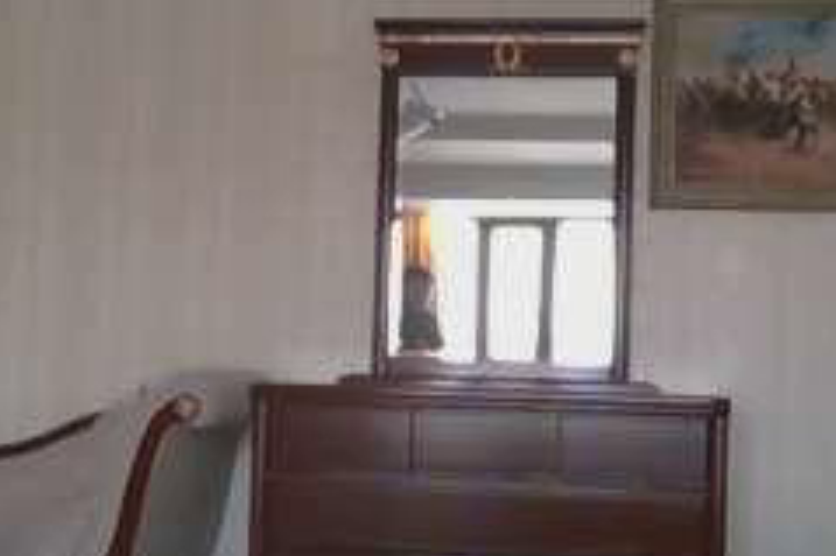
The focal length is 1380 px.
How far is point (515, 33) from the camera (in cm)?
359.6
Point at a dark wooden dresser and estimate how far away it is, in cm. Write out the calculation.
Location: (386, 484)
Edge pixels: (253, 500), (722, 500)
Apparent span = 722 − 253 = 469 px
Real span ≈ 108.6 cm
Distance from the camera = focal length × real span / apparent span = 1380 × 108.6 / 469 = 319.5 cm
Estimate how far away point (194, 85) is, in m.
3.746
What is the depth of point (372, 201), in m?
3.681
